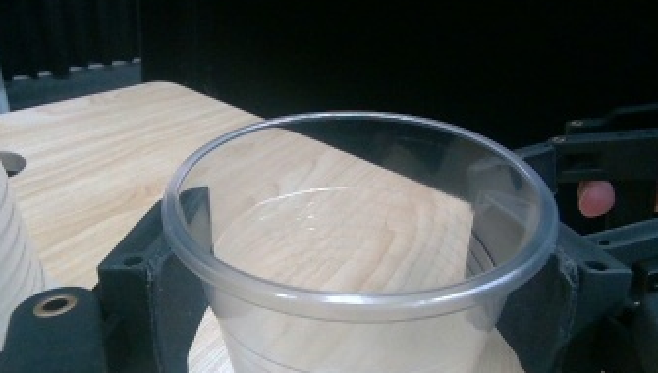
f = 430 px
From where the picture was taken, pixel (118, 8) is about 2.14 m away.
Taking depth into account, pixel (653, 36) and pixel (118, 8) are 2.24 m apart.
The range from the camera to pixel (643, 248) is 0.13 m.
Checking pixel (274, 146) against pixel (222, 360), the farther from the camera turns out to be pixel (222, 360).
